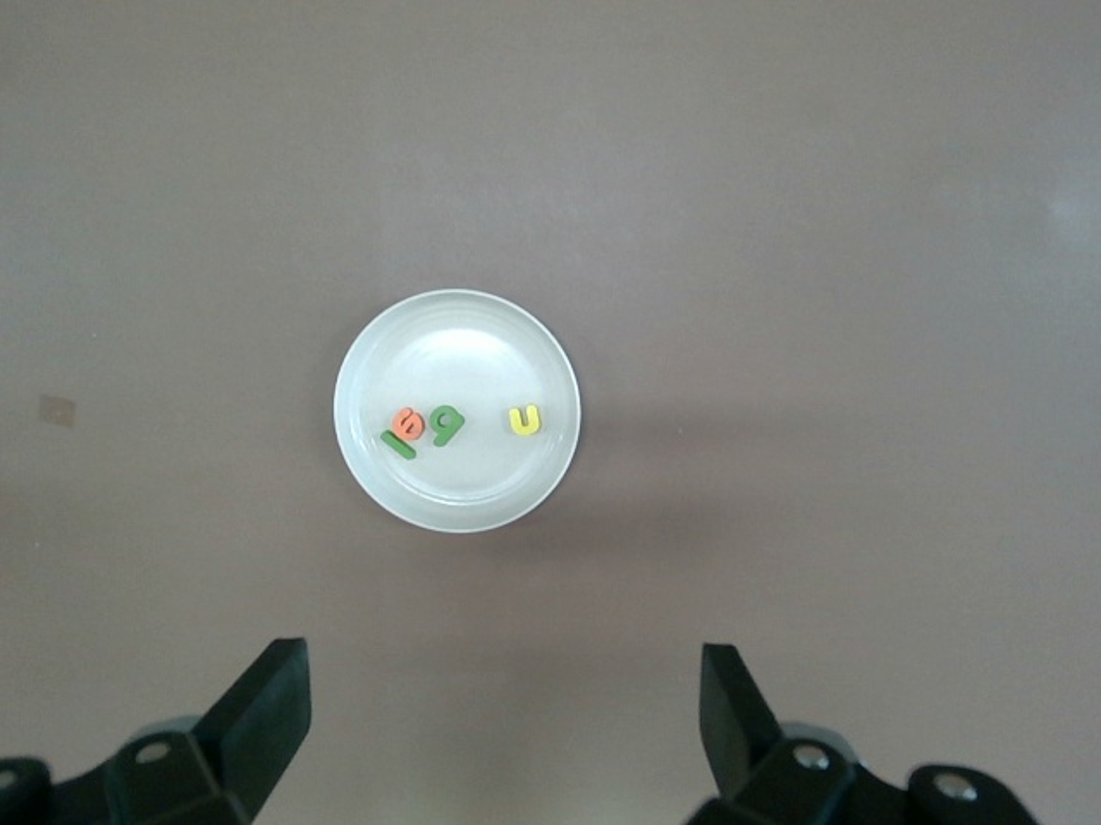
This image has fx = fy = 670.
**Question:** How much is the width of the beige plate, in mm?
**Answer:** 199

